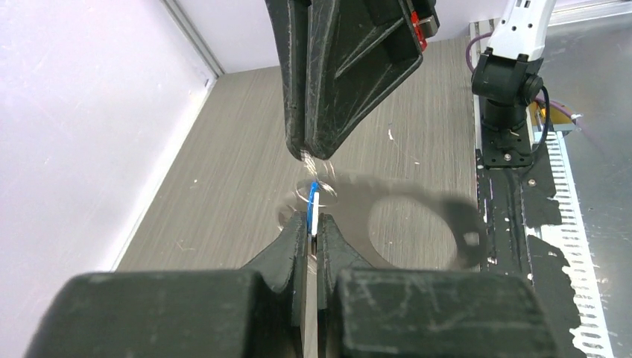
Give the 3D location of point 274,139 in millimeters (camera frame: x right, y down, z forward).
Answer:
(-95, -98, 748)

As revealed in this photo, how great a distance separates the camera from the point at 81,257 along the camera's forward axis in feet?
2.154

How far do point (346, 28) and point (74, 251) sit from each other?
739 millimetres

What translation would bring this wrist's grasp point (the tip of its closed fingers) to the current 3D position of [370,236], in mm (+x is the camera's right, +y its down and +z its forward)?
(93, 73, 383)

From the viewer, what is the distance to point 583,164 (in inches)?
18.87

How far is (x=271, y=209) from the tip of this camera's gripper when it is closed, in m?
0.495

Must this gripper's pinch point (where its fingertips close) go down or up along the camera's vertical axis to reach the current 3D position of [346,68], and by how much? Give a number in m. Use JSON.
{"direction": "up", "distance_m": 0.068}

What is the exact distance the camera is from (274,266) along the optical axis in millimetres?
84

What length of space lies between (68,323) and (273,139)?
28.77 inches

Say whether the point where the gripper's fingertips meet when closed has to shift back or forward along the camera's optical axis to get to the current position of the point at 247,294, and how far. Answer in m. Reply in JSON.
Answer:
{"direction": "back", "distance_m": 0.114}

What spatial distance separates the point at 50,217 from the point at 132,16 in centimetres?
48.9

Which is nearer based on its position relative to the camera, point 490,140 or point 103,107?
point 490,140

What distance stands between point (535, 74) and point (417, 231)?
280 mm

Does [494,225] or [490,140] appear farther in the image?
[490,140]

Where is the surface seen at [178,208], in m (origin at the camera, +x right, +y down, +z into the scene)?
(-0.311, 0.062, 0.728)

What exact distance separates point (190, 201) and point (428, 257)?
1.698 ft

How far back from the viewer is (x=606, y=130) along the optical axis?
49.8 cm

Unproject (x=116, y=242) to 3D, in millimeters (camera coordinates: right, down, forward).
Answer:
(-449, 139, 720)

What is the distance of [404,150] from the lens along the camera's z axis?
0.607 meters

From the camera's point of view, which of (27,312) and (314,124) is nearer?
(314,124)

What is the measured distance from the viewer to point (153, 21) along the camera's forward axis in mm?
812

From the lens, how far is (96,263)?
68.3 centimetres

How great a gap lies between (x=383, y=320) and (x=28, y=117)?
76.8 centimetres

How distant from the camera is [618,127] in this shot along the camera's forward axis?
493 mm

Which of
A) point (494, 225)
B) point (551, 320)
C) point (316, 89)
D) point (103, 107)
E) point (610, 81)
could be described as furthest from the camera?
point (103, 107)

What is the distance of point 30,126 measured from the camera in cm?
57.9

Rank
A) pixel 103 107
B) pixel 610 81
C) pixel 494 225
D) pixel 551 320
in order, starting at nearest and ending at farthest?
pixel 551 320, pixel 494 225, pixel 610 81, pixel 103 107
